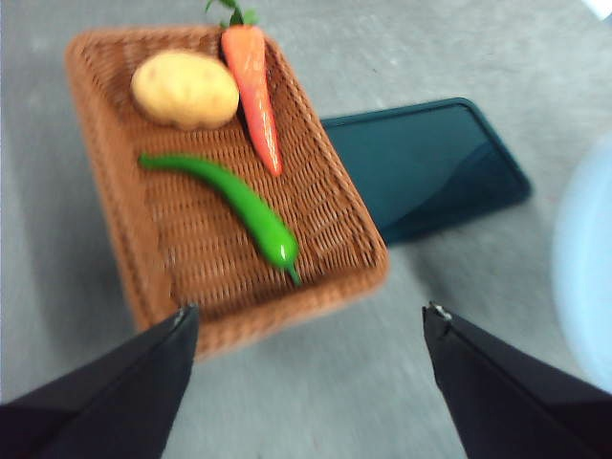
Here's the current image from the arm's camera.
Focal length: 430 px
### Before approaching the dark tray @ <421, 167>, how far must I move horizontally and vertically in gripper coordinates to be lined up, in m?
In the tool frame, pointing the fingers straight at the dark tray @ <421, 167> calls for a shift of 0.123 metres right and 0.035 metres down.

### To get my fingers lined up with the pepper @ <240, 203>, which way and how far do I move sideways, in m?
For the pepper @ <240, 203>: 0.061 metres left.

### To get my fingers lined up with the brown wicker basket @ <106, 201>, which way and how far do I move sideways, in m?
For the brown wicker basket @ <106, 201>: 0.146 metres left.

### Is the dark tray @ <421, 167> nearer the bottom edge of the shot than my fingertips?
No.

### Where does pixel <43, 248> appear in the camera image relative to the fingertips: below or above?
Pixel <43, 248> appears above the fingertips in the camera image.

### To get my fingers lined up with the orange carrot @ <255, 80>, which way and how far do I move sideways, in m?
For the orange carrot @ <255, 80>: 0.054 metres left.

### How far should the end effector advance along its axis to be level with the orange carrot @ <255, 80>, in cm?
About 31.8 centimetres.

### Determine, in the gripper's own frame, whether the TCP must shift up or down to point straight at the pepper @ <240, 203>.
To aim directly at the pepper @ <240, 203>, the end effector must shift, in its own frame, down.

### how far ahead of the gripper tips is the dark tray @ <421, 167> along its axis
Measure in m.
The dark tray @ <421, 167> is 0.375 metres ahead.

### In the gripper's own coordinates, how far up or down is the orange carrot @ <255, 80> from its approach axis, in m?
For the arm to point straight at the orange carrot @ <255, 80>, its up/down shift in the tool frame is 0.060 metres up.

